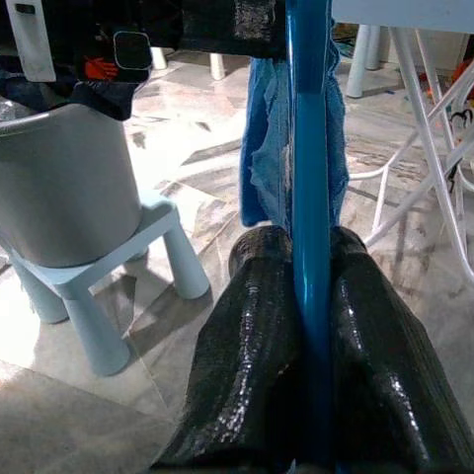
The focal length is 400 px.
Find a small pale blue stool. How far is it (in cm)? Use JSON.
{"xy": [59, 293], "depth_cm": 76.1}
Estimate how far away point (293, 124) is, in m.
0.08
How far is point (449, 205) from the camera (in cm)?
86.3
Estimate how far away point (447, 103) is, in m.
1.04
